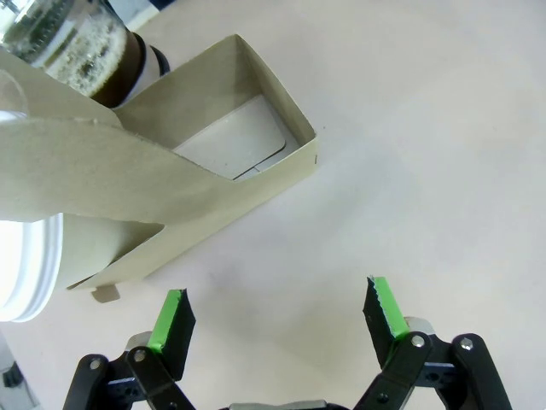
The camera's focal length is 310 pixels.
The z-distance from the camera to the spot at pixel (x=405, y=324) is 10.1 cm.
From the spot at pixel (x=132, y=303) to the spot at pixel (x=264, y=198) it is 15.4 cm.
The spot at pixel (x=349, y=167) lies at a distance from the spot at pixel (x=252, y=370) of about 18.2 cm.
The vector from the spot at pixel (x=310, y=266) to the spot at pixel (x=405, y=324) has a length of 13.5 cm.
